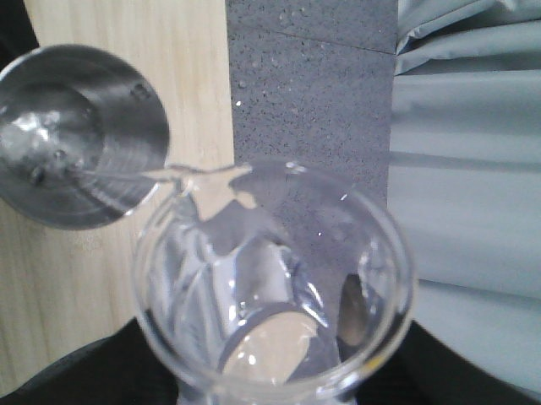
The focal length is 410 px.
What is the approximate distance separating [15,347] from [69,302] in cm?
3.4

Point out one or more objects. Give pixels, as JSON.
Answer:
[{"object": "glass beaker", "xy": [280, 295]}]

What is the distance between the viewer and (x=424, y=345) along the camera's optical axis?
79 millimetres

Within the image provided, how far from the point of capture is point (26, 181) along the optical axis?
0.333ft

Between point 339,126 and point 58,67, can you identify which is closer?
point 58,67

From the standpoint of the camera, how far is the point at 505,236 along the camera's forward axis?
0.52 m

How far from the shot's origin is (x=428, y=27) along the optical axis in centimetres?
52.1

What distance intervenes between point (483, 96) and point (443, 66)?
2.52 inches

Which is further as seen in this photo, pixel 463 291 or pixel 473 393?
pixel 463 291

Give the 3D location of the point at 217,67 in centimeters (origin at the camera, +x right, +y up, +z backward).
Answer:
(-4.1, 9.3, -30.5)

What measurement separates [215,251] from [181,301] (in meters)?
0.03

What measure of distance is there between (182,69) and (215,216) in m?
0.18

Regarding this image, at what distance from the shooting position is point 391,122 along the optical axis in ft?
1.92

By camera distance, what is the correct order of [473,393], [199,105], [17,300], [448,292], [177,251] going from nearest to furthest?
[473,393] → [177,251] → [17,300] → [199,105] → [448,292]

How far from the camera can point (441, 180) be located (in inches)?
22.99

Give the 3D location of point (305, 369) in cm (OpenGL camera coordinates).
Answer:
(0.8, -4.5, -10.7)

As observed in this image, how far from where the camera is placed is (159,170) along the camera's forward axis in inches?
4.65

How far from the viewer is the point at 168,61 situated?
27.4cm
